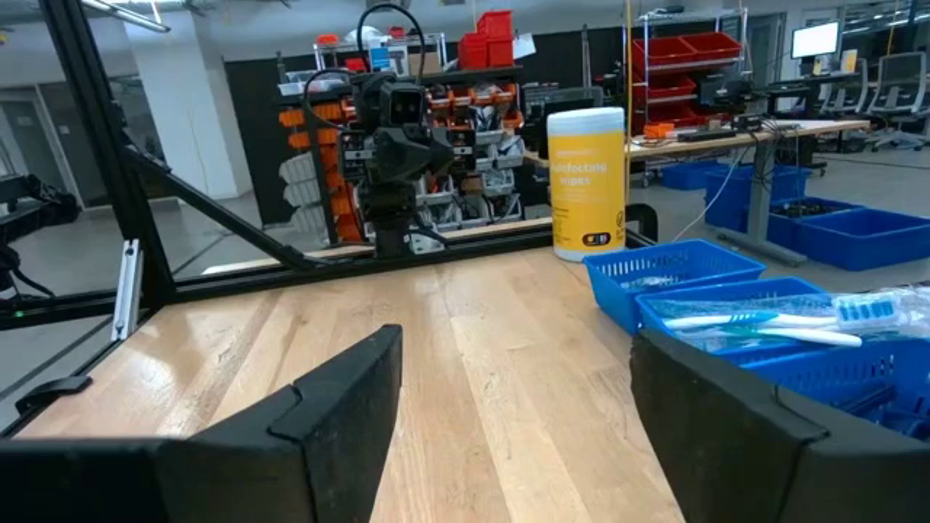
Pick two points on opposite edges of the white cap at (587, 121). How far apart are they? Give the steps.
True size: about 10.7 cm
Edges: (546, 125), (624, 118)
Apparent size = sqrt((624 - 546)^2 + (125 - 118)^2) = 78 px
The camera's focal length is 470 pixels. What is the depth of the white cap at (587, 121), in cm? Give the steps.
Depth = focal length * true size / apparent size = 470 * 10.7 / 78 = 64.5 cm
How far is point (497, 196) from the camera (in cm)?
237.4
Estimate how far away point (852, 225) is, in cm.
261.4
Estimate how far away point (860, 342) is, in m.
0.306
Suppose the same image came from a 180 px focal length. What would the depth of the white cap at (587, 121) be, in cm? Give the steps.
Depth = focal length * true size / apparent size = 180 * 10.7 / 78 = 24.7 cm
